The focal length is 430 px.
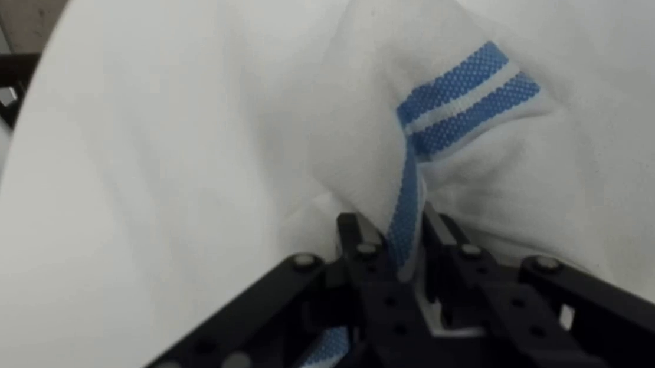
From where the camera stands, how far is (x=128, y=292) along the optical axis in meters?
0.259

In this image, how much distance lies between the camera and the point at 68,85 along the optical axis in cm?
23.4

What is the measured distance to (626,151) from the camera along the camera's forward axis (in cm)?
16.9

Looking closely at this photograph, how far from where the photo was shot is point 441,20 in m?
0.162

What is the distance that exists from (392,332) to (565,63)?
5.22 inches

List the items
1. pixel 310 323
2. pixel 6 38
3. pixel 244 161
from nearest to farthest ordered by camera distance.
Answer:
pixel 310 323, pixel 244 161, pixel 6 38

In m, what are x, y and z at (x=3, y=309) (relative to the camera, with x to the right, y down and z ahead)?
(-0.228, 0.088, 0.298)

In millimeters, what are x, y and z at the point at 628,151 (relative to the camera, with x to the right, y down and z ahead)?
(114, -12, 169)

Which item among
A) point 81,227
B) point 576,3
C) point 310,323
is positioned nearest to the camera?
point 310,323

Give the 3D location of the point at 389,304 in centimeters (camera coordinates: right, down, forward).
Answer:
(1.4, 2.7, 9.7)

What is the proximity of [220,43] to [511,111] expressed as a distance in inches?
5.20

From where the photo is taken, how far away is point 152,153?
0.228 metres

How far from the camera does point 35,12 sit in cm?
123.3

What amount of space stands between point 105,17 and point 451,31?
172mm

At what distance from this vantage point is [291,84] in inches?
7.80

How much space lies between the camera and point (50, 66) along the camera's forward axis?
234 mm

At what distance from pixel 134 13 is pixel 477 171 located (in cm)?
18.0

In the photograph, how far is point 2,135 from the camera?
1.461 ft

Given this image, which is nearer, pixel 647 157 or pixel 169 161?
pixel 647 157

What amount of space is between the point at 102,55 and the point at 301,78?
0.111 m

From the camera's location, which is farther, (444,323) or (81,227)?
(81,227)

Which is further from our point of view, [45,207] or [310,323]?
[45,207]

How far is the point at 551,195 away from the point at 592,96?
0.132 ft
